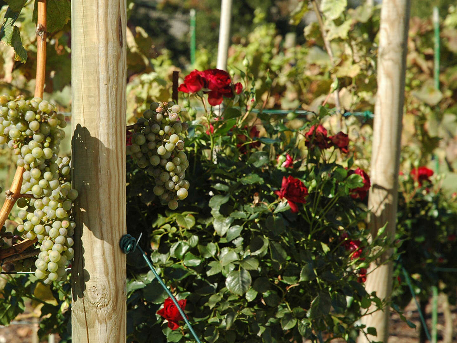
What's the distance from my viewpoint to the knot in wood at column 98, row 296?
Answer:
approx. 105 cm
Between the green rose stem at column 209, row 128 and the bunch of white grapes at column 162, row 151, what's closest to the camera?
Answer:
the bunch of white grapes
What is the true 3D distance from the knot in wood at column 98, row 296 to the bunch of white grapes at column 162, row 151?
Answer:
approx. 24 cm
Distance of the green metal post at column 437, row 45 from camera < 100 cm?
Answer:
nope
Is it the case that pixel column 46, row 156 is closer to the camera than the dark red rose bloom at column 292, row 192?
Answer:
yep
